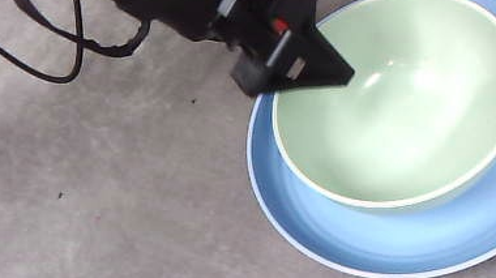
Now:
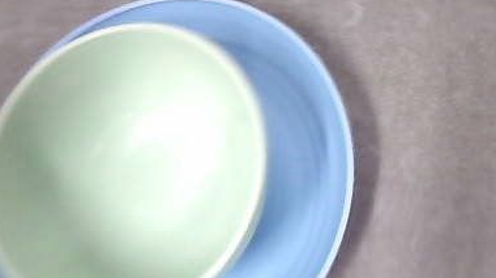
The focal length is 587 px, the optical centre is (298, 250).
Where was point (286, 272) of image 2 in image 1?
[494, 222]
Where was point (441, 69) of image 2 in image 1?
out of view
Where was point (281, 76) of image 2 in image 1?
out of view
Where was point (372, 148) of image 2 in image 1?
out of view
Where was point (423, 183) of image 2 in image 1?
out of view
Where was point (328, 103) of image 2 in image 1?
out of view
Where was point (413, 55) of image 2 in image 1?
out of view
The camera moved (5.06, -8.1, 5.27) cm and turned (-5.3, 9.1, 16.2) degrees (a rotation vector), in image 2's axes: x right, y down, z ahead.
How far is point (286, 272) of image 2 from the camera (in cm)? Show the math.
Match in image 1: (494, 222)
Lens distortion: small
Without the rotation = (494, 222) rotated by (5.3, -9.1, -16.2) degrees = (375, 130)
Disparity in y = 130 - 272 = -142 px
Pixels from centre = 130 - 250 = -120 px
Depth = (focal length × move down - pixels from centre × move ahead) / disparity = (587 × (-8.1) - (-120) × 5.27) / (-142) = (-4754.7 - (-632.4)) / (-142) = -4122.3 / (-142) = 29.0 cm
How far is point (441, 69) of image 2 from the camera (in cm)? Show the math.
Match in image 1: out of view, so can't triangulate
Estimated depth ≈ 30.2 cm
